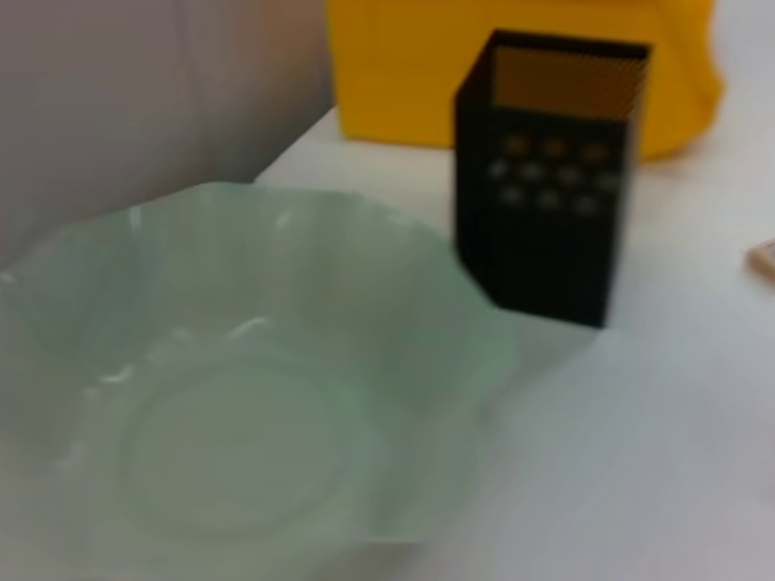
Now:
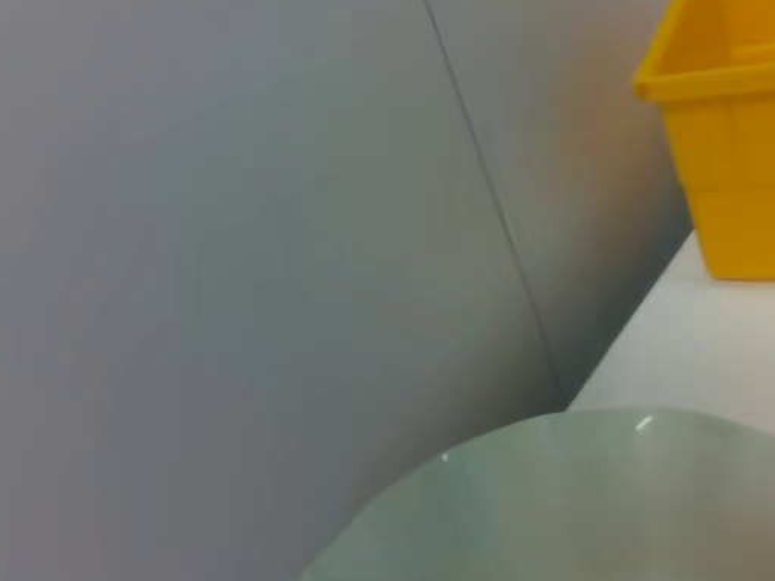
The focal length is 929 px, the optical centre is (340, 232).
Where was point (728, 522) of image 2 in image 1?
[331, 262]
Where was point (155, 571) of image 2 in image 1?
out of view
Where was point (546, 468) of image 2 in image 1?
[207, 225]
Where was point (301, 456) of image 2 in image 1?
[3, 199]
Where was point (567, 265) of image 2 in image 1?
[238, 115]
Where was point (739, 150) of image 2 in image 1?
[375, 28]
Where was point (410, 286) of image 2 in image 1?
[112, 86]
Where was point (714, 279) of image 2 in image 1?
[346, 137]
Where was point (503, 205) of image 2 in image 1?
[195, 46]
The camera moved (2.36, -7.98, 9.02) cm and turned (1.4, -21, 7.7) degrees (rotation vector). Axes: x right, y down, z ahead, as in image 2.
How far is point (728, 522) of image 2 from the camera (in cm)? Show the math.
In image 1: (331, 262)
Lens distortion: small
With the camera's turn undone = (331, 262) rotated by (-1.4, 21, -7.7) degrees = (692, 265)
Shift in y = 265 - 522 = -257 px
Pixels from centre = 265 - 232 = 33 px
Depth = (focal length * move down - pixels from centre * move ahead) / shift = (929 * (-7.98) - 33 * 9.02) / (-257) = (-7413.42 - 297.66) / (-257) = -7711.08 / (-257) = 30.0 cm
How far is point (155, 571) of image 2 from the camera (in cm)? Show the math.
In image 1: out of view, so can't triangulate
Depth ~ 31.1 cm
